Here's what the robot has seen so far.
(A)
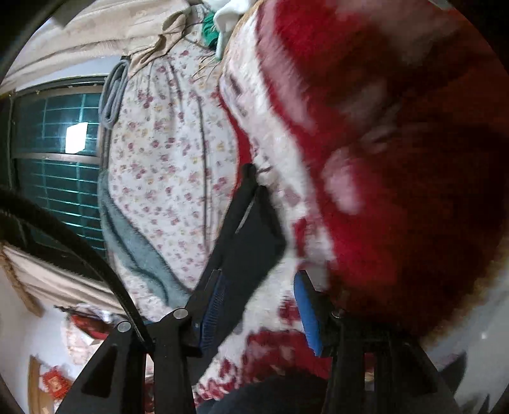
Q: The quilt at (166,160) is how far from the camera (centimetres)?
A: 60.3 centimeters
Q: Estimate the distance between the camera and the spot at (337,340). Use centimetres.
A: 6.6 centimeters
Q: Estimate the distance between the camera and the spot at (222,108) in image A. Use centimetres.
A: 46.0 centimeters
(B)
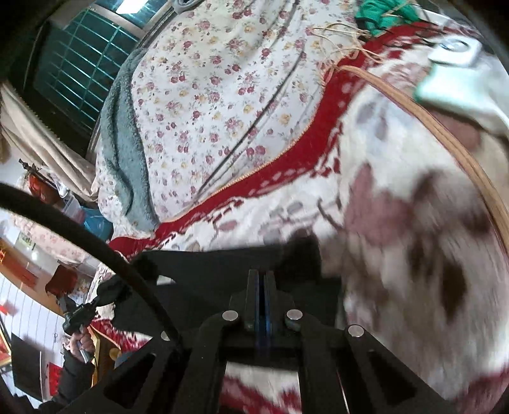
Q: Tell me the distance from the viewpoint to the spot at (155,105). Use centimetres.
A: 47.5 centimeters
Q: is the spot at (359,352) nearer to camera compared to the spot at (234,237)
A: yep
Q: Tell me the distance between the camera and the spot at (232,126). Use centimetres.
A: 43.5 centimeters
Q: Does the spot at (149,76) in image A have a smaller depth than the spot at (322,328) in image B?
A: nope
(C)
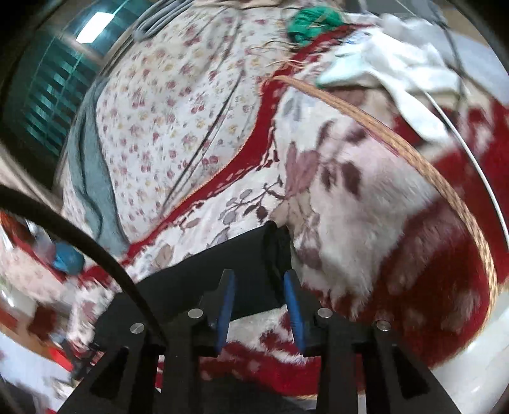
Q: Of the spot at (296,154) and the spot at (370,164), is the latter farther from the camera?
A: nope
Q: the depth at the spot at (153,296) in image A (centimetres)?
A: 96.7 centimeters
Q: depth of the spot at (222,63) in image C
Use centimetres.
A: 40.4 centimeters
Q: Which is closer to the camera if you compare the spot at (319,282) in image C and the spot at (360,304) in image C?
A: the spot at (360,304) in image C
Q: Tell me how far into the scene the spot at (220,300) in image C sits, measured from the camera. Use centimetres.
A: 8.8 centimeters
